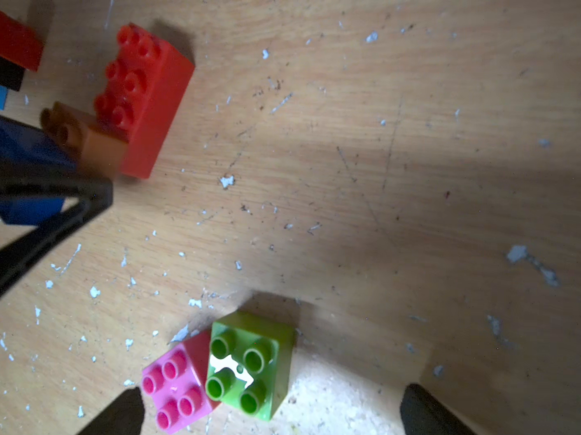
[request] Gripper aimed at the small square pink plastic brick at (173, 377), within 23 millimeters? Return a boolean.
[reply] False
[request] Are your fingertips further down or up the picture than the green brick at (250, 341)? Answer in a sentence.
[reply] In the picture, the fingertips appear further down.
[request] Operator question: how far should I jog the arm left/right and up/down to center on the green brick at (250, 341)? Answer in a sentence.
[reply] Slide 6 millimeters left and 5 millimeters up.
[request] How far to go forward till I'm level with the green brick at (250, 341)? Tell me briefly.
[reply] 21 millimeters in the pointing direction.
